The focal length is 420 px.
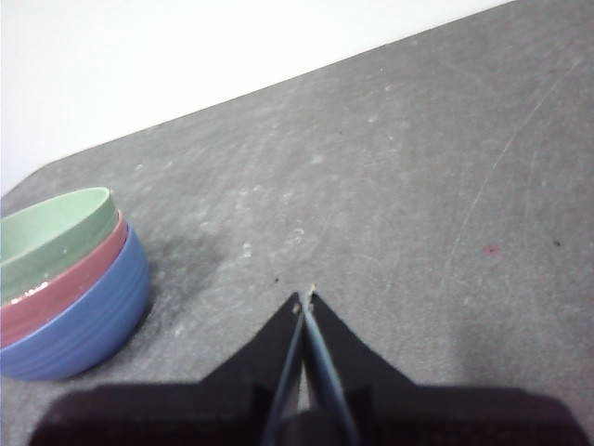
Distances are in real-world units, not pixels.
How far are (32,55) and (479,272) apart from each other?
2.991ft

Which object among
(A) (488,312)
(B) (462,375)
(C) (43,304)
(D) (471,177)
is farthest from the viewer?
(D) (471,177)

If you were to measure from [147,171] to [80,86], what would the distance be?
1.076 ft

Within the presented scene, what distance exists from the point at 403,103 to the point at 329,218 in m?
0.21

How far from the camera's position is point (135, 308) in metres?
0.33

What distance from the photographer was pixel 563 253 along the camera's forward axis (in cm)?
25.2

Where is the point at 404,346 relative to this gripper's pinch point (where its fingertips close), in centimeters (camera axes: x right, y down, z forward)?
(5.8, 4.7, 11.1)

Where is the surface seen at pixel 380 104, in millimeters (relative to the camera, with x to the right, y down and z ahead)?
(95, -147, 526)

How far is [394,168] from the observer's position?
39.6 centimetres

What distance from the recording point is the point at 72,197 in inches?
14.46

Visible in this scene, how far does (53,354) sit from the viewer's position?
0.925 ft

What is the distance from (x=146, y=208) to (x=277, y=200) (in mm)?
214

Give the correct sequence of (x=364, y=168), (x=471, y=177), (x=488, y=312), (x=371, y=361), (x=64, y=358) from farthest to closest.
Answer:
(x=364, y=168)
(x=471, y=177)
(x=64, y=358)
(x=488, y=312)
(x=371, y=361)

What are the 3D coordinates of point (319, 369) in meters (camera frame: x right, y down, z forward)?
(0.004, 0.034, 0.096)

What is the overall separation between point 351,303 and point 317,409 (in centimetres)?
18.7

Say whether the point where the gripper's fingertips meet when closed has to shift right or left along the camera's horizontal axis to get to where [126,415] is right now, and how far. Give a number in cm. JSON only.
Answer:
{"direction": "left", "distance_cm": 2.2}

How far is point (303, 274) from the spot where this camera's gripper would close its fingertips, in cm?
19.5

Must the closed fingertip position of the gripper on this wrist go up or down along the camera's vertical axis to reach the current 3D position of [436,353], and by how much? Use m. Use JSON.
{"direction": "down", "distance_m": 0.047}

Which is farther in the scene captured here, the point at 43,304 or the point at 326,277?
the point at 326,277

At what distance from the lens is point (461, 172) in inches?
13.84

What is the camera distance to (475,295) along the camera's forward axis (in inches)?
9.95

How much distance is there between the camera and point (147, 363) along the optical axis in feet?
1.04

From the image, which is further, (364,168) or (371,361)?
(364,168)

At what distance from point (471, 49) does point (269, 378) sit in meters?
0.58

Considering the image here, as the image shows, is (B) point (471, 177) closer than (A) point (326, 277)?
No

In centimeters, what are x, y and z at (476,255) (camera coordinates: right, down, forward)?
(11.3, 2.2, 27.6)

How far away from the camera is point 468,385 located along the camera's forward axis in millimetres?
212
